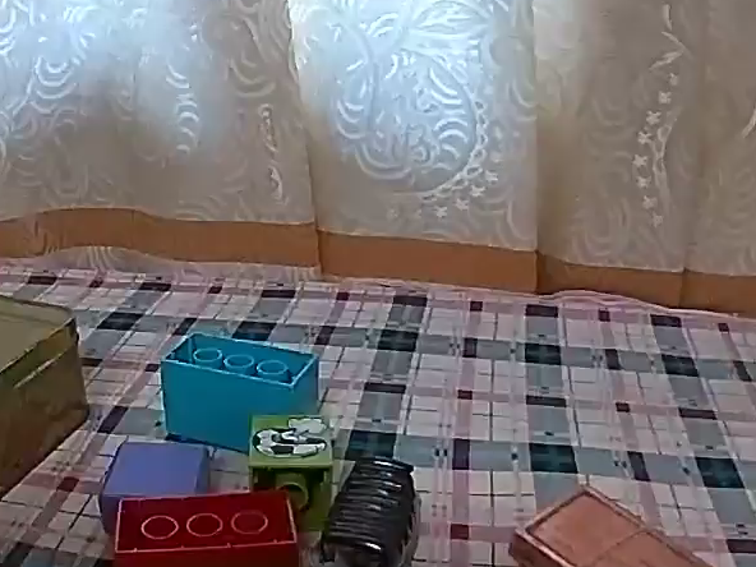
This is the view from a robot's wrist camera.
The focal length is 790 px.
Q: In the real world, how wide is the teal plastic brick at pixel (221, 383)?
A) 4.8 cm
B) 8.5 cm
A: A
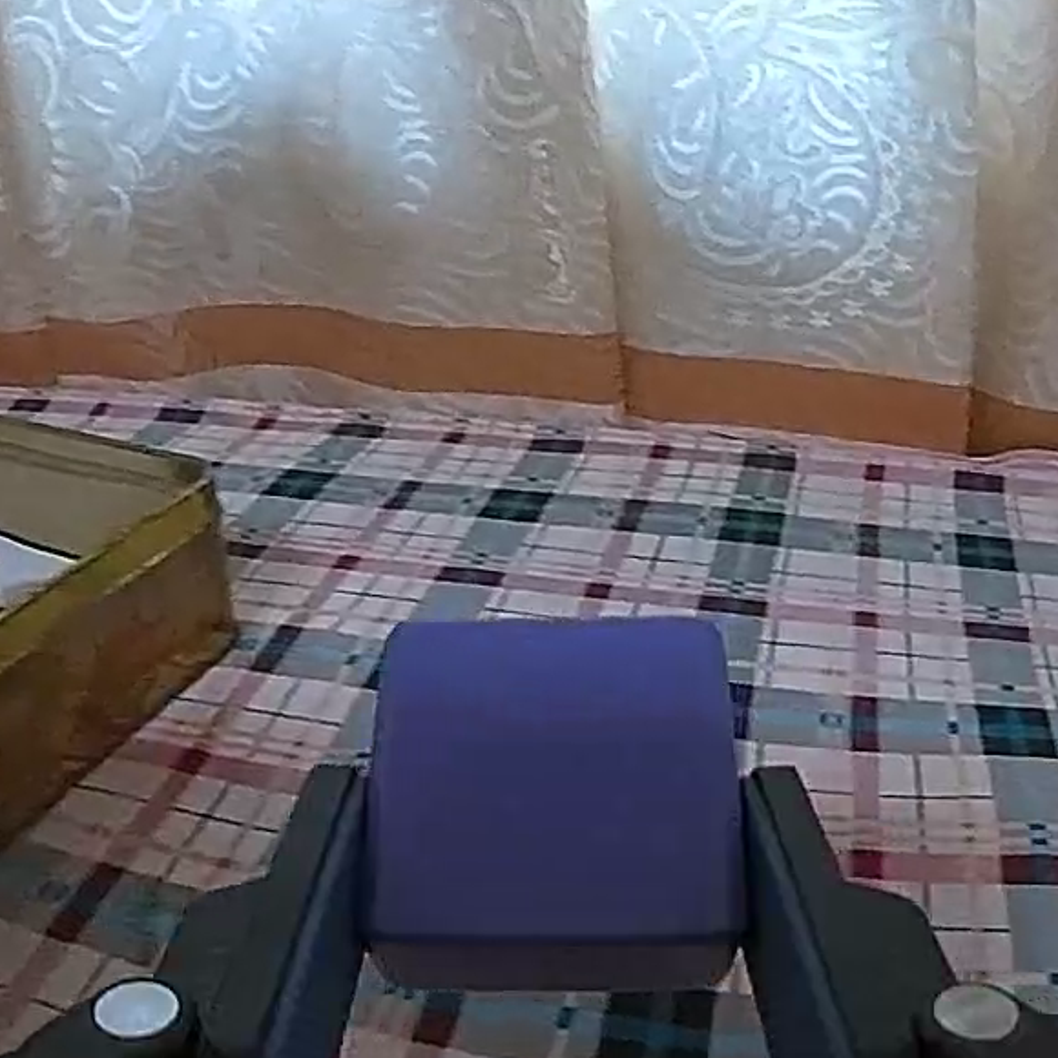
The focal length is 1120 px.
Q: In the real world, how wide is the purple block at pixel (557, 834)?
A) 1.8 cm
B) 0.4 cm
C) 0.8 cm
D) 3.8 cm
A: D
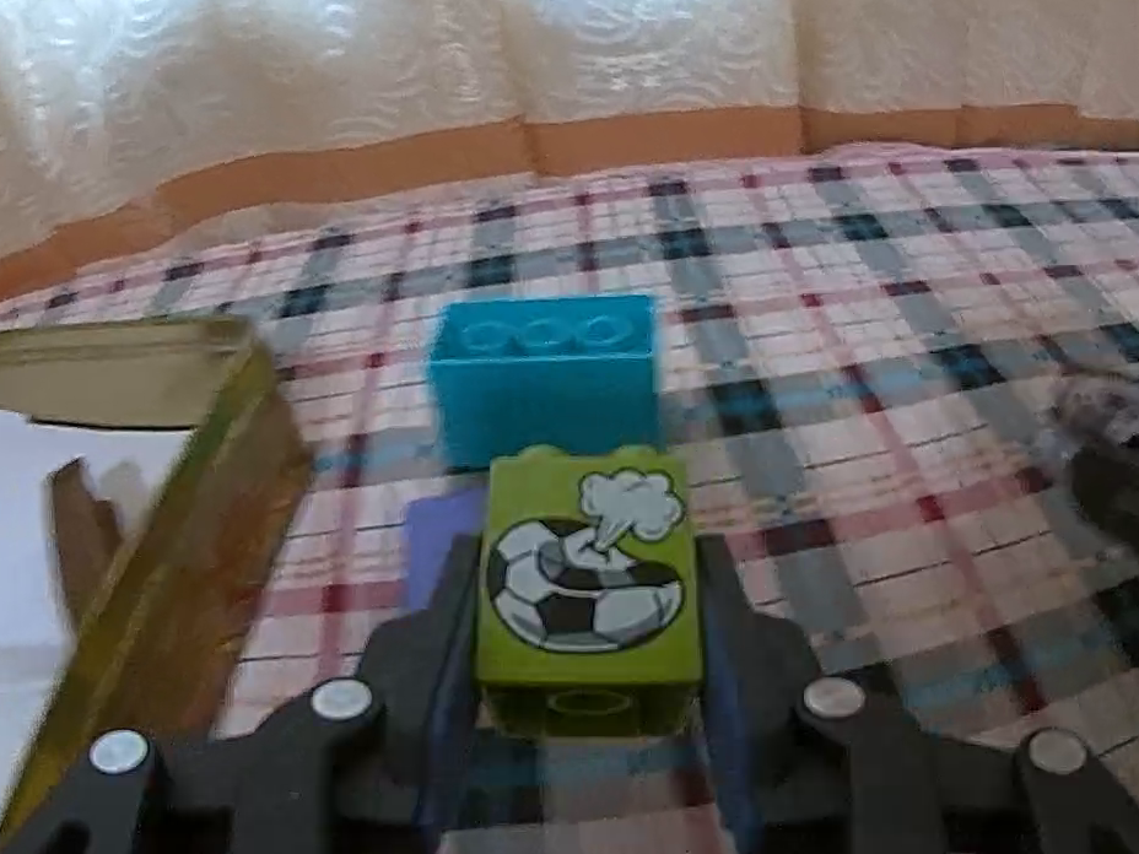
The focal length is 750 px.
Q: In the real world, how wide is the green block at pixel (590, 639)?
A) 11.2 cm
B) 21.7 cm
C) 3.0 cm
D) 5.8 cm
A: C
